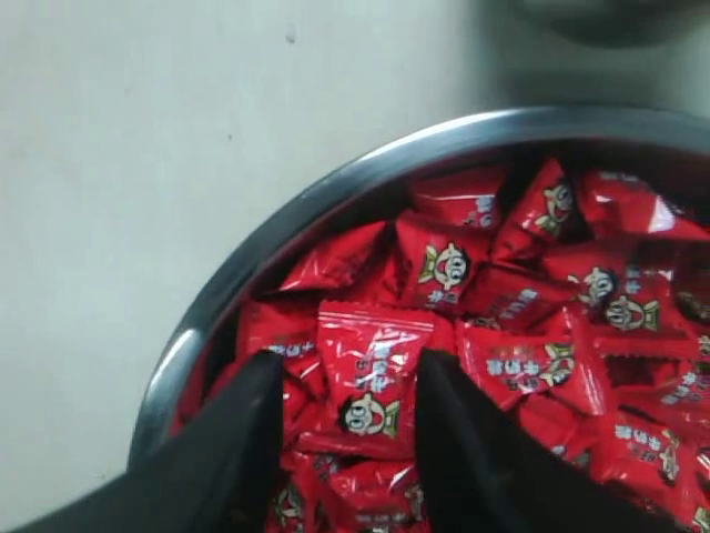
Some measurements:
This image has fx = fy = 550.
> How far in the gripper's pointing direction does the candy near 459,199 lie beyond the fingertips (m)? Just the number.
0.044
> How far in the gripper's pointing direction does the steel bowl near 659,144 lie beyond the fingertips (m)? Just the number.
0.031
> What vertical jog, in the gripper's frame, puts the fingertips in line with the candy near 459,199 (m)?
up: 0.030
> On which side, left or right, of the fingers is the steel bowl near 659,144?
right
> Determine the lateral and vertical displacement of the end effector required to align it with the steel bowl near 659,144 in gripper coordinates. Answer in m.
right: 0.075, then up: 0.047
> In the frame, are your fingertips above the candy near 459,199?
no
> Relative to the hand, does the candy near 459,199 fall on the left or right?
right
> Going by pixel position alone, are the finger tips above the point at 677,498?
yes
